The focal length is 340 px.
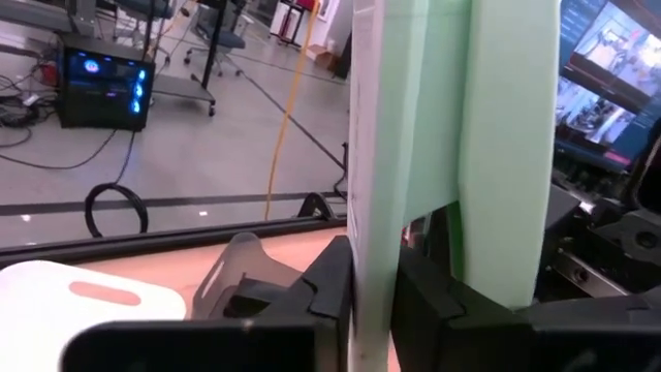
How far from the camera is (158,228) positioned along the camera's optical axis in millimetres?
1704

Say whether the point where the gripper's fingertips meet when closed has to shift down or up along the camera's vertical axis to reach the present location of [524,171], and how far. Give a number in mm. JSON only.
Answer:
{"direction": "up", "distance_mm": 23}

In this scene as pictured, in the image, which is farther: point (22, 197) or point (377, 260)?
point (22, 197)

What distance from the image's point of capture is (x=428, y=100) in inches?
3.00

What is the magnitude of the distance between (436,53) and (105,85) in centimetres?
261.6

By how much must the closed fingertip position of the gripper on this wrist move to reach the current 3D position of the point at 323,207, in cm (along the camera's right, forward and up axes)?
(-2.8, 52.9, -1.5)

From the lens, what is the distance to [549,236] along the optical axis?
0.478 feet

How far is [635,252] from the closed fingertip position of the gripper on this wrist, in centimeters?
12.0

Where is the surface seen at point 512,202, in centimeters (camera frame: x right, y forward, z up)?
(4.3, 8.0, -0.3)

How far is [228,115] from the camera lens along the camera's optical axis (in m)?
3.321

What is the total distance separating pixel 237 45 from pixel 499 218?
4.131 m

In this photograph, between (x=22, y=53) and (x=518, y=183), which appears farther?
(x=22, y=53)

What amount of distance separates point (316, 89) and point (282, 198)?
355.2 centimetres

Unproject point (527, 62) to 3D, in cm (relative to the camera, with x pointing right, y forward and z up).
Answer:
(4.1, 7.0, 2.7)

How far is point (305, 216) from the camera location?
659 mm

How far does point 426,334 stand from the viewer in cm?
6.6

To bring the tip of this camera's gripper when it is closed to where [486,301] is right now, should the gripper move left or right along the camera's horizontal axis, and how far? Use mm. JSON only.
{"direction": "right", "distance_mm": 20}

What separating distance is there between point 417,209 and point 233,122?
11.030 ft

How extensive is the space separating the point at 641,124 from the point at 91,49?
8.812ft

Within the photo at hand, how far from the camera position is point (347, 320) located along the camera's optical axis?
0.237 feet

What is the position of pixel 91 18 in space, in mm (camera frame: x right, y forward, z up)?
(-1562, 2137, 1107)

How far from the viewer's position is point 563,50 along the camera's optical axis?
2.554ft

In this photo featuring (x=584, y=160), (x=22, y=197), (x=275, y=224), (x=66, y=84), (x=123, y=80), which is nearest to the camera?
(x=275, y=224)

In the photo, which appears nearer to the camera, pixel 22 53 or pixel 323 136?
pixel 22 53

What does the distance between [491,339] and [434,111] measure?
1.98 inches

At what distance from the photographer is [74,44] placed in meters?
1.949

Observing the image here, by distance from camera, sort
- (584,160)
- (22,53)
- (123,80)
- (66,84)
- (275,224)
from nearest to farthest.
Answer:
(275,224)
(584,160)
(66,84)
(123,80)
(22,53)
